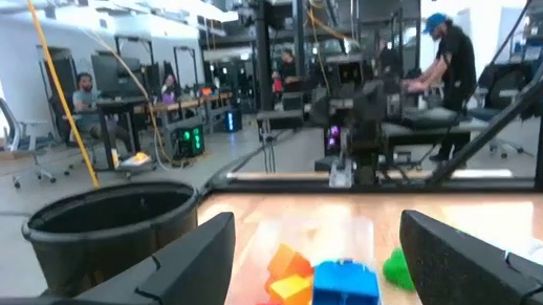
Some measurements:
How far from the camera would you say the spot at pixel (120, 171) is?
A: 2.20 m B: 4.00 m
Answer: B: 4.00 m
Which sits further from the lens, the spot at pixel (117, 154) or the spot at pixel (248, 116)?
A: the spot at pixel (117, 154) B: the spot at pixel (248, 116)
Answer: B: the spot at pixel (248, 116)
Range to the spot at pixel (187, 63)?
A: 1.87 m B: 3.08 m C: 5.08 m
Answer: C: 5.08 m
between the spot at pixel (152, 285) and the spot at pixel (143, 105) which is further from camera
A: the spot at pixel (152, 285) B: the spot at pixel (143, 105)
Answer: B: the spot at pixel (143, 105)
Estimate how far the spot at pixel (120, 171) lies from the spot at pixel (152, 285) in the physical scene.
A: 4.31 m B: 17.59 m C: 2.13 m D: 8.70 m
Answer: A: 4.31 m
